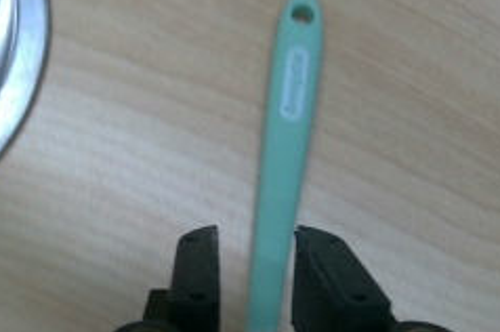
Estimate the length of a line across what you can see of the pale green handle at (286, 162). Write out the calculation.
Actual size ≈ 1.3 cm
Edges: (263, 160), (303, 165)
Apparent size = √((303 − 263)² + (165 − 160)²) = 40 px
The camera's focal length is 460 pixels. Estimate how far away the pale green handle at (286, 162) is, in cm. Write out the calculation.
Depth = focal length × actual size / apparent size = 460 × 1.3 / 40 = 14.9 cm
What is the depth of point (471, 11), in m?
0.154
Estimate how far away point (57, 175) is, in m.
0.143
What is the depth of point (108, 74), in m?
0.148
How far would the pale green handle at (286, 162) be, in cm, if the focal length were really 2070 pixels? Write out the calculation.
Depth = focal length × actual size / apparent size = 2070 × 1.3 / 40 = 67.3 cm
